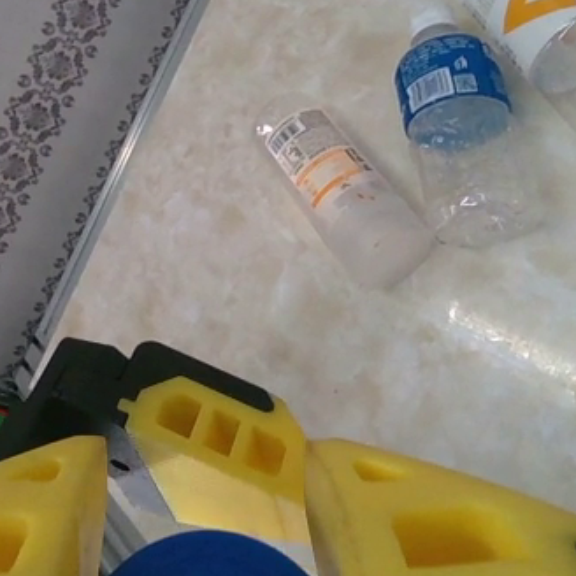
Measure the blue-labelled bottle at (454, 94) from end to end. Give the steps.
True size ≈ 15.8 cm
Endpoints: (434, 6), (489, 242)
Size in pixels = sqrt((489 - 434)^2 + (242 - 6)^2) = 242 px
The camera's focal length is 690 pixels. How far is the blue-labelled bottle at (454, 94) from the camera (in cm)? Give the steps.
Distance from the camera = focal length * true size / size in pixels = 690 * 15.8 / 242 = 45.0 cm
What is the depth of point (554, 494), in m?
0.365
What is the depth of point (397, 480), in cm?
7.7
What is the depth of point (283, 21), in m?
0.611
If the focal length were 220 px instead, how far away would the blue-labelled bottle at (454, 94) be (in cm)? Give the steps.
Distance from the camera = focal length * true size / size in pixels = 220 * 15.8 / 242 = 14.4 cm
